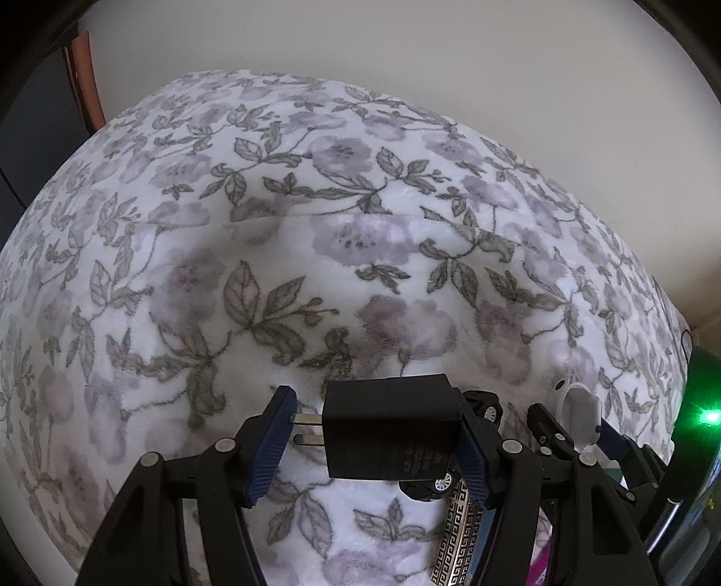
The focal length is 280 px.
In this photo, of the floral blanket seen at x=343, y=253 and the black charger seen at x=392, y=428, the more distant one is the floral blanket.
In camera coordinates, the spot at x=238, y=93 has a depth of 277 mm.
In camera coordinates, the spot at x=491, y=215 has a depth of 233 mm.
